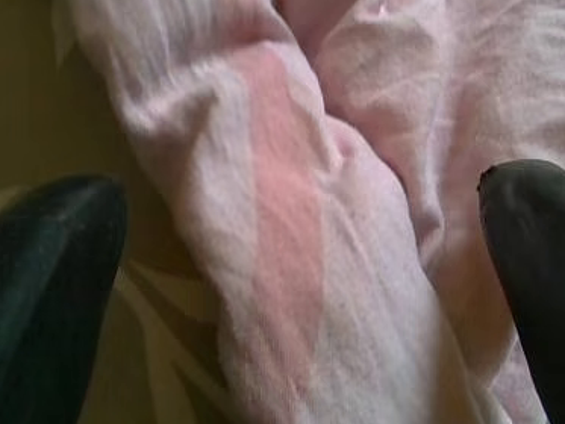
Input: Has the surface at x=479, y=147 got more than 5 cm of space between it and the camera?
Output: Yes
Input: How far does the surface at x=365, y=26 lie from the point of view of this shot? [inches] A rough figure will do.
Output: 5
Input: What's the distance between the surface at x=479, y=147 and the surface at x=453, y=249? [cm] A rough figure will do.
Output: 2
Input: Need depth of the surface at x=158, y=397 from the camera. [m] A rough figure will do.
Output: 0.14
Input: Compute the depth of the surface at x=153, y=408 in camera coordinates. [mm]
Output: 140
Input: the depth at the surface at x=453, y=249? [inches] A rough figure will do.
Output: 4
